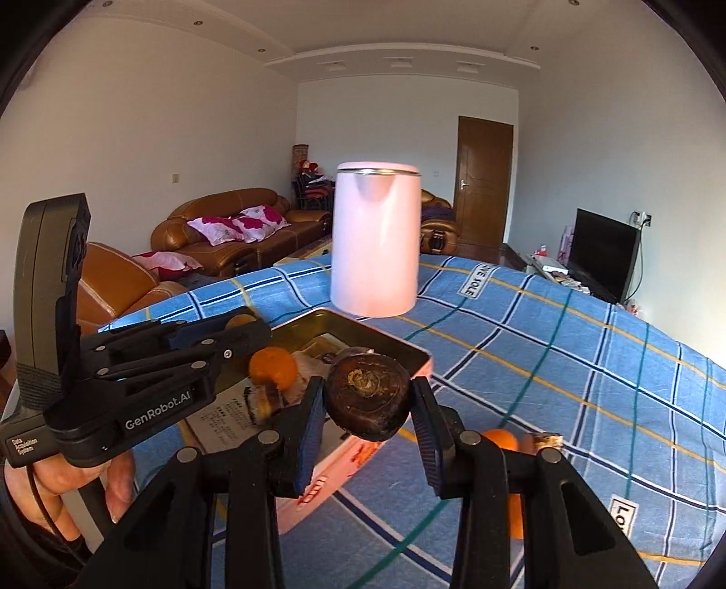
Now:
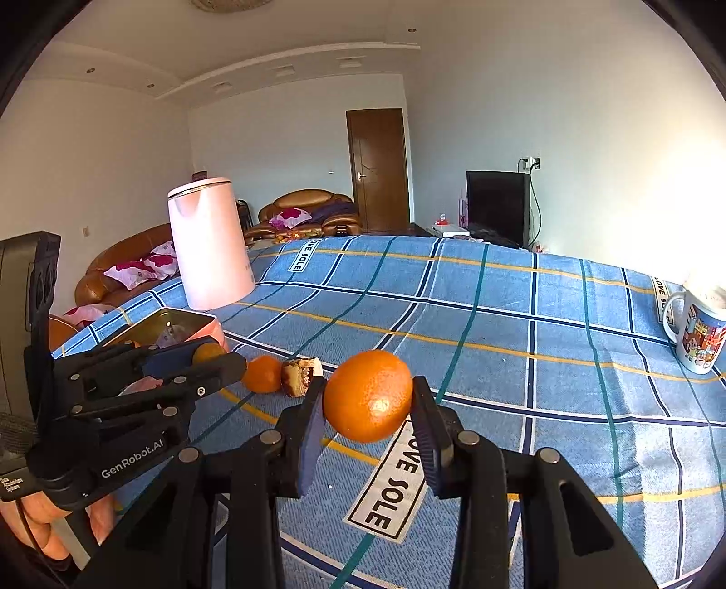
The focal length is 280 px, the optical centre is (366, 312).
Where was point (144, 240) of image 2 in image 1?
[235, 199]
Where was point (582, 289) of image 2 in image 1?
[704, 387]
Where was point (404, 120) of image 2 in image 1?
[514, 138]
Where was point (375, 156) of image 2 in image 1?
[480, 168]
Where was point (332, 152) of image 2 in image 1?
[439, 155]
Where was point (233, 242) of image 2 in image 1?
[412, 245]
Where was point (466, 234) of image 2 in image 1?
[564, 273]
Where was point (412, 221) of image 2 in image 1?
[505, 241]
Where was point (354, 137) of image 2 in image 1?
[462, 145]
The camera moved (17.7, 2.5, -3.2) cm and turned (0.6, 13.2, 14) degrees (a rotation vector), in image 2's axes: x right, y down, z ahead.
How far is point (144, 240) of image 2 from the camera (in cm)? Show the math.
Match in image 1: (235, 199)
Lens distortion: too large to triangulate
Depth by eye ≈ 223.9 cm
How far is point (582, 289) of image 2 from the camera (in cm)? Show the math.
Match in image 1: (704, 387)
Lens distortion: too large to triangulate
Depth by eye ≈ 29.4 cm
